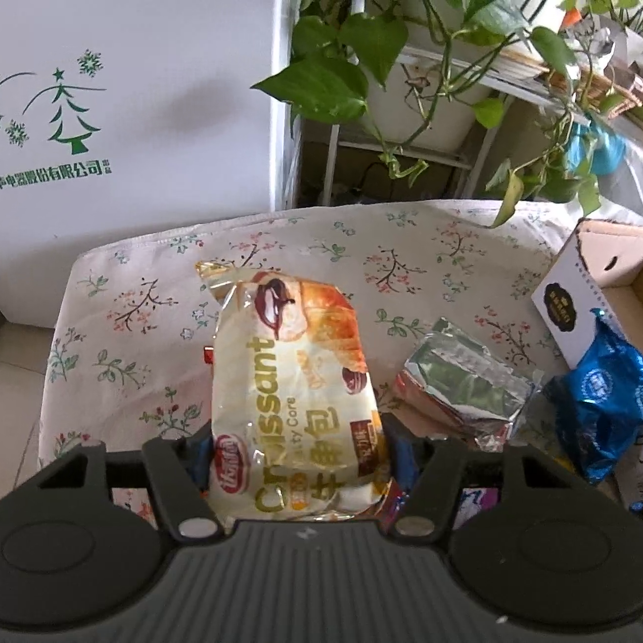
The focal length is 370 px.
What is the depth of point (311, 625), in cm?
3.7
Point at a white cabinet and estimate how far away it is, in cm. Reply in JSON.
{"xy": [113, 99], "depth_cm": 22.2}
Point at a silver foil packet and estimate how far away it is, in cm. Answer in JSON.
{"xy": [464, 381], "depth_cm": 19.7}
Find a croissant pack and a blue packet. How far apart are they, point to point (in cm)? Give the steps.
Croissant pack: pixel (296, 386), depth ≈ 12.4 cm
Blue packet: pixel (608, 391), depth ≈ 15.4 cm
Offset in the image plane ≈ 17.4 cm
Depth offset = 15.4 − 12.4 = 3.0 cm
Distance = √(offset in the image plane² + depth offset²) = √(17.4² + 3.0²) = 17.7 cm
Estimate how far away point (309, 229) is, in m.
0.31
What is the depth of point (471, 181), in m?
0.53
